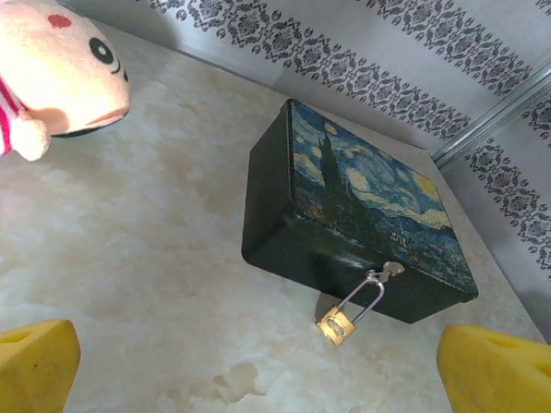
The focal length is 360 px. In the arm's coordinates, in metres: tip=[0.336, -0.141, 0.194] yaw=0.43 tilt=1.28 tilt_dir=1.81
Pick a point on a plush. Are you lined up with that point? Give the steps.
Plush: at (40, 76)
Where the gripper would land, going straight down: below the picture
Gap right in the picture: about -0.114 m
Gap up in the picture: about 0.197 m
Picture right, in the arm's axes = (cos(yaw), sin(yaw)) = (cos(0.43), sin(0.43)) = (0.909, 0.417)
Picture up, in the arm's axes = (-sin(yaw), cos(yaw)) = (-0.417, 0.909)
Move = gap right * picture right + gap up * picture up = -0.114 * (0.909, 0.417) + 0.197 * (-0.417, 0.909) = (-0.186, 0.132) m
Goal = tip + move = (0.336, -0.141) + (-0.186, 0.132) = (0.150, -0.009) m
Distance to move = sqrt((-0.186)^2 + 0.132^2) = 0.228 m
Lined up (within 0.02 m)? 0.228 >= 0.02, so no
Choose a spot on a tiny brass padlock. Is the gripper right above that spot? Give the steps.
Tiny brass padlock: at (337, 326)
Where the gripper would land, going straight down: below the picture
Gap right in the picture: about 0.187 m
Gap up in the picture: about 0.117 m
Picture right, in the arm's axes = (cos(yaw), sin(yaw)) = (cos(0.43), sin(0.43)) = (0.909, 0.417)
Picture up, in the arm's axes = (-sin(yaw), cos(yaw)) = (-0.417, 0.909)
Move = gap right * picture right + gap up * picture up = 0.187 * (0.909, 0.417) + 0.117 * (-0.417, 0.909) = (0.121, 0.184) m
Goal = tip + move = (0.336, -0.141) + (0.121, 0.184) = (0.457, 0.043) m
Distance to move = sqrt(0.121^2 + 0.184^2) = 0.220 m
Lined up (within 0.02 m)? 0.220 >= 0.02, so no
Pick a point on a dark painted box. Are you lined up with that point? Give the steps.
Dark painted box: at (363, 205)
Where the gripper would land, going straight down: below the picture
Gap right in the picture: about 0.174 m
Gap up in the picture: about 0.209 m
Picture right, in the arm's axes = (cos(yaw), sin(yaw)) = (cos(0.43), sin(0.43)) = (0.909, 0.417)
Picture up, in the arm's axes = (-sin(yaw), cos(yaw)) = (-0.417, 0.909)
Move = gap right * picture right + gap up * picture up = 0.174 * (0.909, 0.417) + 0.209 * (-0.417, 0.909) = (0.071, 0.263) m
Goal = tip + move = (0.336, -0.141) + (0.071, 0.263) = (0.407, 0.122) m
Distance to move = sqrt(0.071^2 + 0.263^2) = 0.272 m
Lined up (within 0.02 m)? 0.272 >= 0.02, so no
